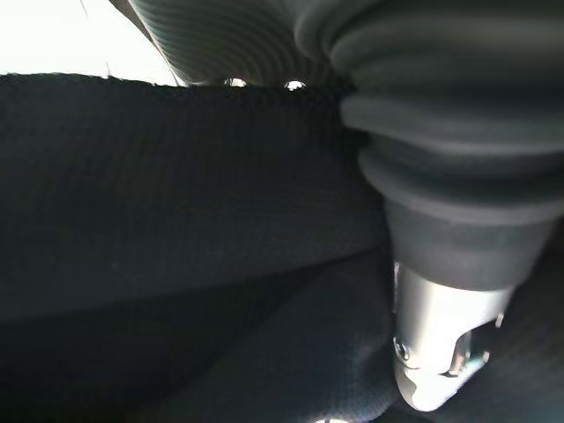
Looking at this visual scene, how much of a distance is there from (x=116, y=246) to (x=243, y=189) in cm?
2.8

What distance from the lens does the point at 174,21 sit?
0.223 ft

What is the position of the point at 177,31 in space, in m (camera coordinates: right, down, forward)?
(-0.028, -0.049, 0.070)

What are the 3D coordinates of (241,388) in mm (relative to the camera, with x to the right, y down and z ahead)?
(-10, 38, 65)

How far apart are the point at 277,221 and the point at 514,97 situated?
0.146 feet

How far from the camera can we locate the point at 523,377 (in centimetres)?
6.4

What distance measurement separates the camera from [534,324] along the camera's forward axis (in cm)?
6.4

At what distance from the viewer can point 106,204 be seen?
5.4 centimetres

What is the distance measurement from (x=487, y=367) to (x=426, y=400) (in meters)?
0.019

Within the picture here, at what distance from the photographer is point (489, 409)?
0.073 meters

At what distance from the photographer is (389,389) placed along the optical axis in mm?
78

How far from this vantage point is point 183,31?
69mm

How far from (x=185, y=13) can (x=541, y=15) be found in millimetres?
68

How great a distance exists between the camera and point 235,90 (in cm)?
6.3

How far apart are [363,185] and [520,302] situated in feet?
0.156

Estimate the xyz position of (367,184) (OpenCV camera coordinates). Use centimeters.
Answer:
(1.9, -0.9, 6.3)

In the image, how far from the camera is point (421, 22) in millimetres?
42

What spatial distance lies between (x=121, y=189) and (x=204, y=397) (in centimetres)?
5.0
